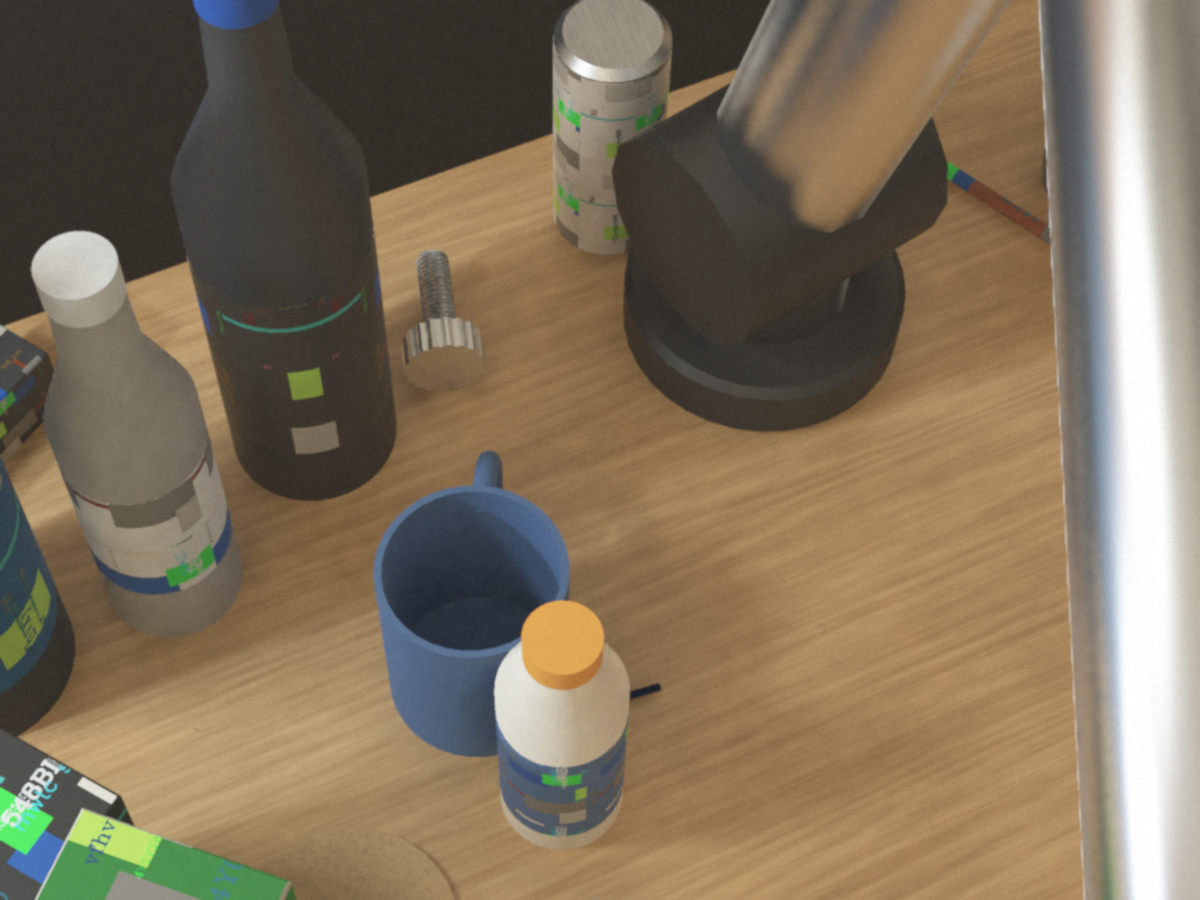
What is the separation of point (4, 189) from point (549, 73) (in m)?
0.41

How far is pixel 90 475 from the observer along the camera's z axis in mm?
804

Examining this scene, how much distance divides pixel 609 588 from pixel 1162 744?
47.4cm

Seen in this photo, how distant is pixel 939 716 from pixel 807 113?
274mm

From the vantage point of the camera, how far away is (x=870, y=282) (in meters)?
0.98

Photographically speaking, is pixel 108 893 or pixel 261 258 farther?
pixel 261 258

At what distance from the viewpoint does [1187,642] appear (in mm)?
476

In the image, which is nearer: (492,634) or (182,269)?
(492,634)

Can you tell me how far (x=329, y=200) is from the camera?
2.617 ft

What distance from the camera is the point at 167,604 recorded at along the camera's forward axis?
89.2 cm

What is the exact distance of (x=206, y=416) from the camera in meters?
0.98

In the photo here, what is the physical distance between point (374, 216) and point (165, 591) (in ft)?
0.81

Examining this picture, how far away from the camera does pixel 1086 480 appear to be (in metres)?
0.50

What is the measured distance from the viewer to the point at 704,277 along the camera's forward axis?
2.973 feet

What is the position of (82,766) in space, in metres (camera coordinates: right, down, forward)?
(-0.219, 0.134, 0.885)

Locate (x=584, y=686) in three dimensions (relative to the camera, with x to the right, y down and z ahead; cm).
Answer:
(-0.6, 8.7, 76.9)

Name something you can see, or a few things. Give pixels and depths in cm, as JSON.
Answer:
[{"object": "bottle", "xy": [561, 728], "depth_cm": 77.8}, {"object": "bolt", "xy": [441, 334], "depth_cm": 96.0}]

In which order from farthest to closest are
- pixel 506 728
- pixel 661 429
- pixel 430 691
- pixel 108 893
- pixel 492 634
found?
pixel 661 429 → pixel 492 634 → pixel 430 691 → pixel 506 728 → pixel 108 893
